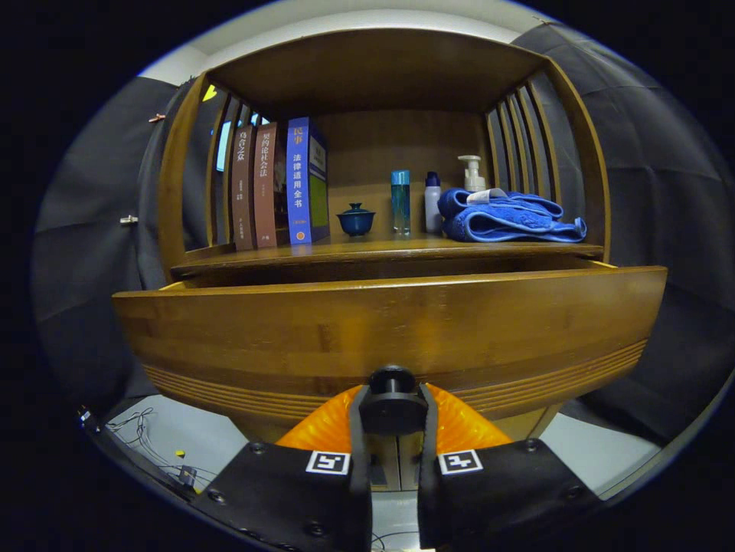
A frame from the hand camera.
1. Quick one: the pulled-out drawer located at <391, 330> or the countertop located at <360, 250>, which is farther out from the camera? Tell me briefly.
The countertop.
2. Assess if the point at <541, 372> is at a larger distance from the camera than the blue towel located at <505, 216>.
No
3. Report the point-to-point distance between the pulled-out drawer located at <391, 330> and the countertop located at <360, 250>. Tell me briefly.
I'd say 13 cm.
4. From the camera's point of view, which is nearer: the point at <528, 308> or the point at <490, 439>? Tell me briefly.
That's the point at <490, 439>.
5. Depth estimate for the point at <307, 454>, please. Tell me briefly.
Close to 6 cm.
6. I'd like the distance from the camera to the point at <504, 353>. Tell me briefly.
Roughly 13 cm.
